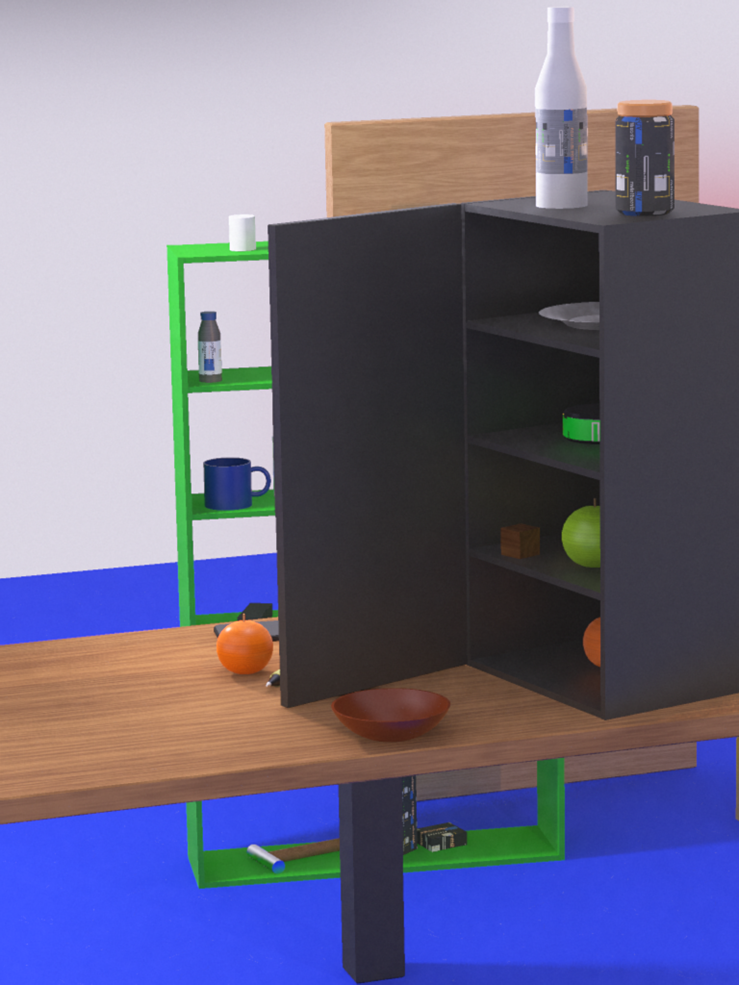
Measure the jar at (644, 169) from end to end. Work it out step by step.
Real span ≈ 13.0 cm
Opposite edges: (644, 100), (644, 215)
Span in pixels = 215 - 100 = 115 px
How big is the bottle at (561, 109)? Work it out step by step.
Real span ≈ 23.2 cm
Opposite edges: (561, 7), (561, 208)
Span in pixels = 208 - 7 = 201 px
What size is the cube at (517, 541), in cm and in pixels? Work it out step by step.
Real span ≈ 4.5 cm
Opposite edges: (501, 541), (539, 541)
Span in pixels = 539 - 501 = 38 px
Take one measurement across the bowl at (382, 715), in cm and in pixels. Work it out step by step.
Real span ≈ 12.2 cm
Opposite edges: (336, 715), (445, 715)
Span in pixels = 445 - 336 = 109 px
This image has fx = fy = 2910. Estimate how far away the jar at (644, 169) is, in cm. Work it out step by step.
Distance = focal length · real span / span in pixels = 2910 · 13.0 / 115 = 329.0 cm
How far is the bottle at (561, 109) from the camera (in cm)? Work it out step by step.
Distance = focal length · real span / span in pixels = 2910 · 23.2 / 201 = 335.9 cm
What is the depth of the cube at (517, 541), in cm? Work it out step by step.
Distance = focal length · real span / span in pixels = 2910 · 4.5 / 38 = 344.6 cm
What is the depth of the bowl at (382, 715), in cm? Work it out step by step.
Distance = focal length · real span / span in pixels = 2910 · 12.2 / 109 = 325.7 cm
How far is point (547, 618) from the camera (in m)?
3.636
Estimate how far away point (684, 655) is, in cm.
339.5
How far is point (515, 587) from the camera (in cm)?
360.1
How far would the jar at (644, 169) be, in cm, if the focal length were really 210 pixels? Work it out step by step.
Distance = focal length · real span / span in pixels = 210 · 13.0 / 115 = 23.7 cm
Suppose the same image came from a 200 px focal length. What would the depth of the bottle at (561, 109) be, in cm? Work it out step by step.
Distance = focal length · real span / span in pixels = 200 · 23.2 / 201 = 23.1 cm
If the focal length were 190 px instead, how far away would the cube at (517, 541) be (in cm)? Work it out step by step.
Distance = focal length · real span / span in pixels = 190 · 4.5 / 38 = 22.5 cm
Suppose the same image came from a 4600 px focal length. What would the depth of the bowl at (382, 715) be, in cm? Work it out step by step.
Distance = focal length · real span / span in pixels = 4600 · 12.2 / 109 = 514.9 cm
